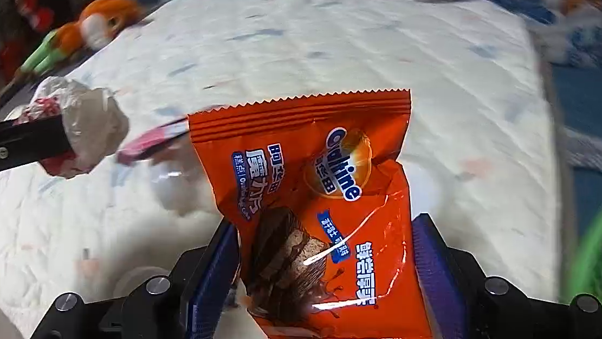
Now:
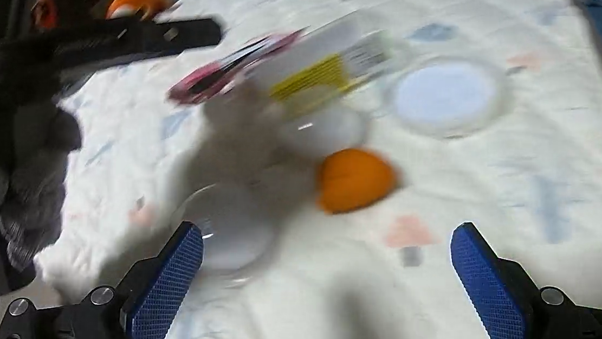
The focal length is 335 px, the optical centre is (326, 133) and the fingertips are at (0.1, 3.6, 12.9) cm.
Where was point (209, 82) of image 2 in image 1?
[155, 149]
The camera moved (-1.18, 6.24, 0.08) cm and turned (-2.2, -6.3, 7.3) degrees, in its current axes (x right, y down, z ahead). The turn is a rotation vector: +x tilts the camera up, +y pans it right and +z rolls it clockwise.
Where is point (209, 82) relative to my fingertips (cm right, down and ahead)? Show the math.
Match in image 1: (155, 149)
Lens distortion: too large to triangulate
Depth by eye ≈ 24.1 cm
Right of the camera ≈ -8.9 cm
Down from the camera ≈ -3.9 cm
Offset = (right, down, depth) - fingertips = (-8.9, -3.9, 24.1) - (0.1, 3.6, 12.9) = (-9.0, -7.5, 11.2) cm
Would closing now pinch that exact spot? no
